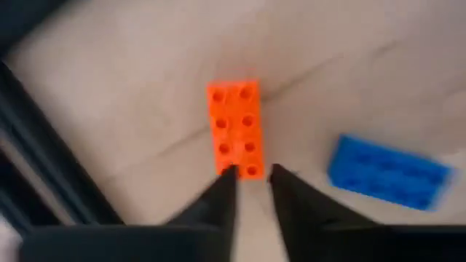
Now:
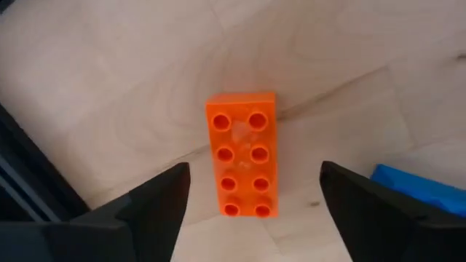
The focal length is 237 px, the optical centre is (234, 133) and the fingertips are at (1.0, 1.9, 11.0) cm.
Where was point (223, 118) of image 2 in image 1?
[220, 96]
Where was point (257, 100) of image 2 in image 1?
[245, 81]
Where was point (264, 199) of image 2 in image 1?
[253, 160]
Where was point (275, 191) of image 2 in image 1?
[261, 152]
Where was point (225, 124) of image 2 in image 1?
[221, 100]
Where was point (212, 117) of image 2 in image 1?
[212, 95]
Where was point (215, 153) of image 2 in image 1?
[213, 124]
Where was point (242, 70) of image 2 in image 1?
[233, 63]
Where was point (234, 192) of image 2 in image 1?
[229, 155]
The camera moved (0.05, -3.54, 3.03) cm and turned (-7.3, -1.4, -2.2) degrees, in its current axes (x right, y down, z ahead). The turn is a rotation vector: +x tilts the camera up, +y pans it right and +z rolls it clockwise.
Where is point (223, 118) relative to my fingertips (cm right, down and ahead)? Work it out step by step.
In image 1: (220, 96)
Lens distortion: small
Without the rotation = (220, 96) rotated by (7.3, 1.4, 2.2) degrees = (228, 64)
Shift in y = 64 - 118 = -54 px
Pixels from centre = 64 - 133 = -69 px
Depth = (focal length × move down - pixels from centre × move ahead) / shift = (237 × (-3.54) - (-69) × 3.03) / (-54) = (-838.98 - (-209.07)) / (-54) = -629.91 / (-54) = 11.7 cm
Right of the camera = (x - centre x) × depth / focal length = (223 - 234) × 11.7 / 237 = -0.5 cm
Down from the camera = (y - centre y) × depth / focal length = (118 - 133) × 11.7 / 237 = -0.7 cm
Offset = (right, down, depth) - fingertips = (-0.5, -0.7, 11.7) - (1.0, 1.9, 11.0) = (-1.5, -2.6, 0.7) cm
Between the fingers? no
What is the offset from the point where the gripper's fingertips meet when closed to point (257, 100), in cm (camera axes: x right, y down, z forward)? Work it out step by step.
In image 1: (245, 81)
Lens distortion: small
Without the rotation = (245, 81) rotated by (7.3, 1.4, 2.2) degrees = (254, 49)
Shift in y = 49 - 100 = -51 px
Pixels from centre = 49 - 133 = -84 px
Depth = (focal length × move down - pixels from centre × move ahead) / shift = (237 × (-3.54) - (-84) × 3.03) / (-51) = (-838.98 - (-254.52)) / (-51) = -584.46 / (-51) = 11.5 cm
Right of the camera = (x - centre x) × depth / focal length = (257 - 234) × 11.5 / 237 = 1.1 cm
Down from the camera = (y - centre y) × depth / focal length = (100 - 133) × 11.5 / 237 = -1.6 cm
Offset = (right, down, depth) - fingertips = (1.1, -1.6, 11.5) - (1.0, 1.9, 11.0) = (0.1, -3.5, 0.5) cm
Between the fingers? no
